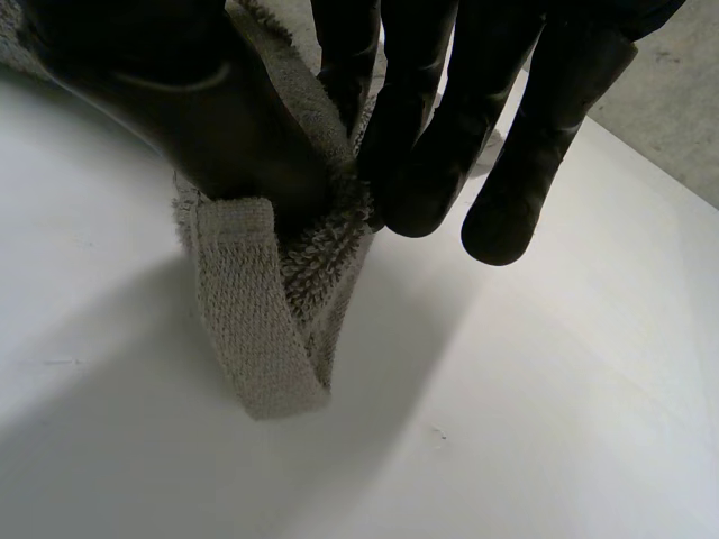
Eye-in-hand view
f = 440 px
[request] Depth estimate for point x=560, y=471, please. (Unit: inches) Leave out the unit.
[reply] 6.0
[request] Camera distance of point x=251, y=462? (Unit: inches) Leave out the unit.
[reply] 4.3
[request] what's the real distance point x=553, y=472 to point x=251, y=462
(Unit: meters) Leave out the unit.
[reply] 0.105
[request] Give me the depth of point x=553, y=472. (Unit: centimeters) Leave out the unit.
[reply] 15.1
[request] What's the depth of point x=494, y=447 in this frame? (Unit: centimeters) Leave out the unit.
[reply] 14.7
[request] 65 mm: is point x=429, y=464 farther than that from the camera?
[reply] Yes.
